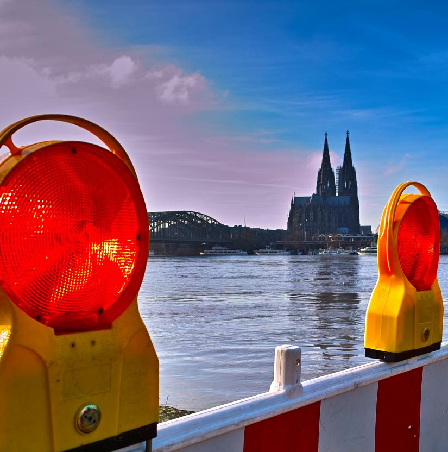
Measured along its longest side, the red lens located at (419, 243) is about 0.2 m.
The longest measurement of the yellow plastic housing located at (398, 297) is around 0.3 m.
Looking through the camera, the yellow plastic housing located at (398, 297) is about 1.9 m away.
